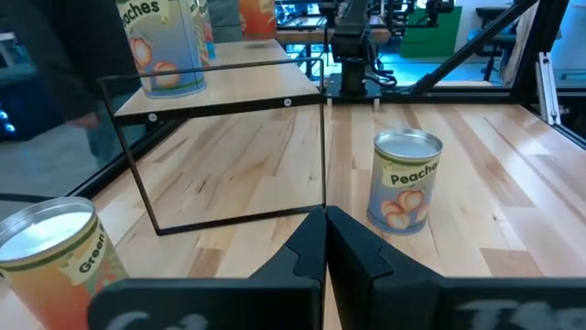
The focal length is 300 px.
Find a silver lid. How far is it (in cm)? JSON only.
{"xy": [407, 143], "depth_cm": 31.5}
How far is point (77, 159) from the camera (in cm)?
221.3
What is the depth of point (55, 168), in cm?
210.9
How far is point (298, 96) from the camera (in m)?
0.30
